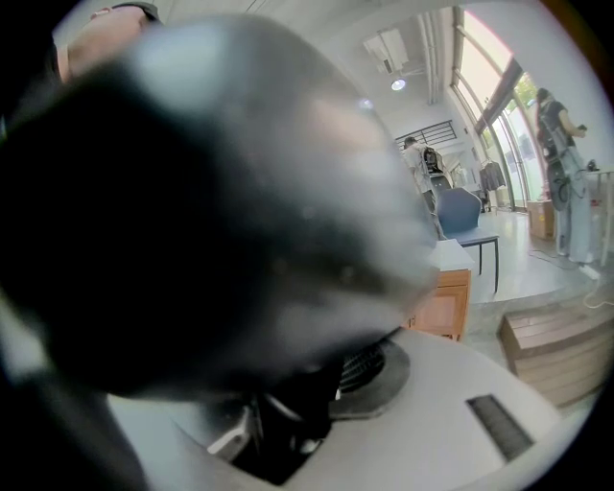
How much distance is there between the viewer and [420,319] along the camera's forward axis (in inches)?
22.76

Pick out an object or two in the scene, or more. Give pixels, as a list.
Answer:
- hair dryer [212,212]
